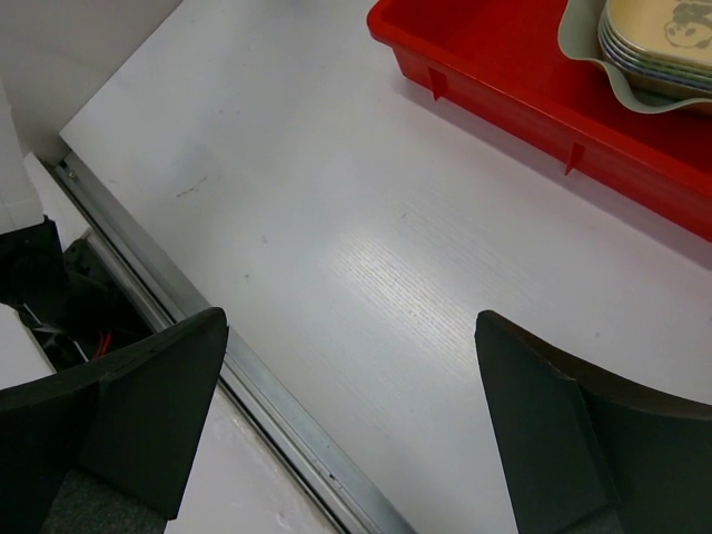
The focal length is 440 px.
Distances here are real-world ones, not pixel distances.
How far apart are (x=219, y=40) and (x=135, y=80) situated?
13.3 centimetres

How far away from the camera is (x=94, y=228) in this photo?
0.512 metres

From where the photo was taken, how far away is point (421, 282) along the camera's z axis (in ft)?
1.228

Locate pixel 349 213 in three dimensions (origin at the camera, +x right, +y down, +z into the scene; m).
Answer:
(-0.015, -0.048, 0.418)

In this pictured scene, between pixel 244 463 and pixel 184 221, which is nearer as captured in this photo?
pixel 244 463

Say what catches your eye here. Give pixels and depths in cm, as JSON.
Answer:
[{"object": "stacked dishes", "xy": [668, 27], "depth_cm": 34.4}, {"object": "metal rail", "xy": [279, 413], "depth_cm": 37.5}]

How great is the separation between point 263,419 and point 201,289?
0.147m

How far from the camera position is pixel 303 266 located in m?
0.414

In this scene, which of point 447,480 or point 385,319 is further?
point 385,319

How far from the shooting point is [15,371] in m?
0.474

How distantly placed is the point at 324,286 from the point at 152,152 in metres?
0.301

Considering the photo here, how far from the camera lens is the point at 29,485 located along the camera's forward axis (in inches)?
2.53

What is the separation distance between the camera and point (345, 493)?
1.108 feet

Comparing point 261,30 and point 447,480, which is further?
point 261,30

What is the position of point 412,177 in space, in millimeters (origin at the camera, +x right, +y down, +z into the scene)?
(43, -81, 411)

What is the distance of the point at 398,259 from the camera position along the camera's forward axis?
38.7cm

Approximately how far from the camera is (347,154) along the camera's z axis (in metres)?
0.442

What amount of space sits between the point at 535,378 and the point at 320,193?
1.188 feet
